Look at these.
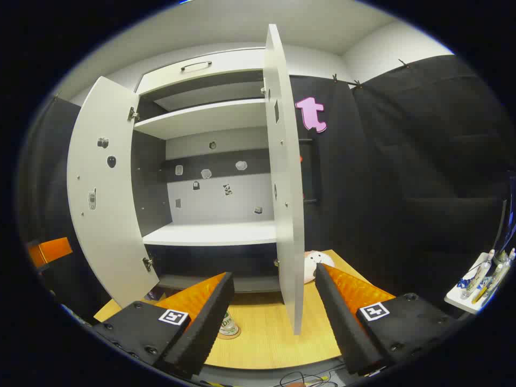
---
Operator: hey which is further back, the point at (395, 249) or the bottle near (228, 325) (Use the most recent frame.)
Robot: point at (395, 249)
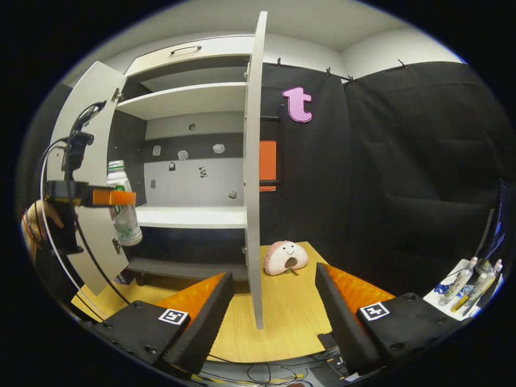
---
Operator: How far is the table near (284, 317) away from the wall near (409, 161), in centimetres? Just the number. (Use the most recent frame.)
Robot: 103
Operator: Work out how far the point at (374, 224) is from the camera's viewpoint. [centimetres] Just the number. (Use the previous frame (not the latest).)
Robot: 100
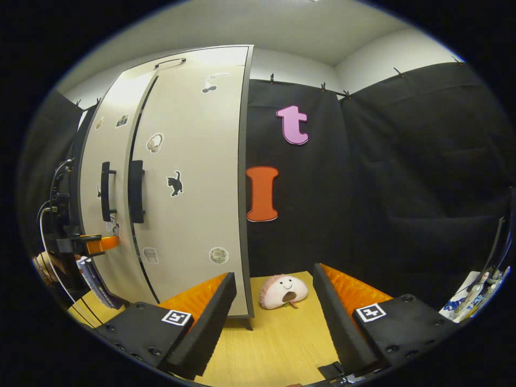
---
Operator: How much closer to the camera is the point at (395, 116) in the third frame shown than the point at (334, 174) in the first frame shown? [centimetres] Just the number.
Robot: 38
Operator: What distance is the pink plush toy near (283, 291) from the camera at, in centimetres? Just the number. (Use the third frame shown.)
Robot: 63
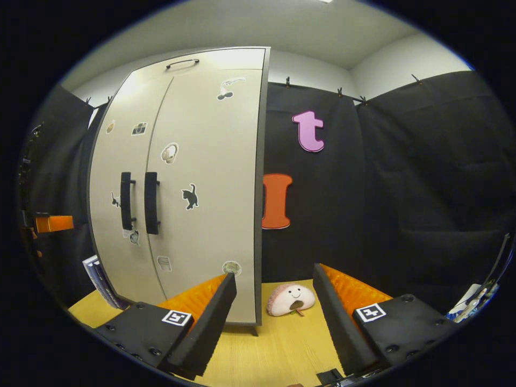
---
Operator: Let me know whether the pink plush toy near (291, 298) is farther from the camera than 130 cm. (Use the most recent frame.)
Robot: nope
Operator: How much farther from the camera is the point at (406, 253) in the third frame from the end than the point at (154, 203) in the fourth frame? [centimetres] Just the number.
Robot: 27
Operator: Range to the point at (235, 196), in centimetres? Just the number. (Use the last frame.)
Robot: 38
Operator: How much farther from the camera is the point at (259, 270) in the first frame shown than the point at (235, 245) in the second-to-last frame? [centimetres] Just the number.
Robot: 29
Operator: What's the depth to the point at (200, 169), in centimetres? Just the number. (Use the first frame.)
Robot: 78
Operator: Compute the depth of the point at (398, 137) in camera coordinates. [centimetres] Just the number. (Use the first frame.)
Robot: 73
